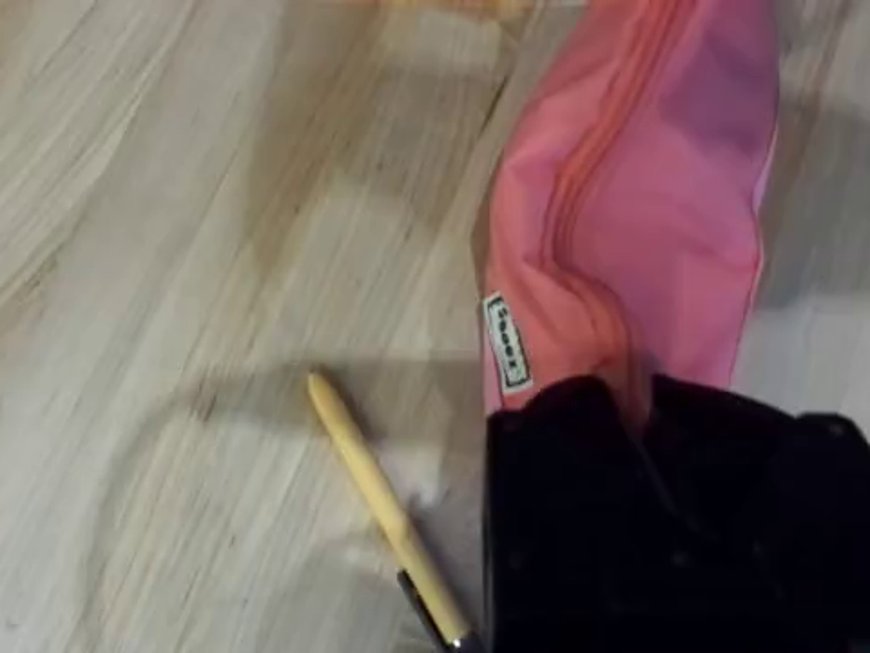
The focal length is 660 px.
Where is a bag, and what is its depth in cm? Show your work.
Location: (633, 165)
Edge pixels: (493, 195), (755, 215)
Apparent size = √((755 - 493)² + (215 - 195)²) = 263 px
Physical size ≈ 8.8 cm
Depth = focal length · physical size / apparent size = 660 · 8.8 / 263 = 22.1 cm
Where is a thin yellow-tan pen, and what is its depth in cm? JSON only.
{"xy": [392, 517], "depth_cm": 24.8}
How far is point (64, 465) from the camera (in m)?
0.25
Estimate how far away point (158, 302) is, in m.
0.27
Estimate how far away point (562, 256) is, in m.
0.20
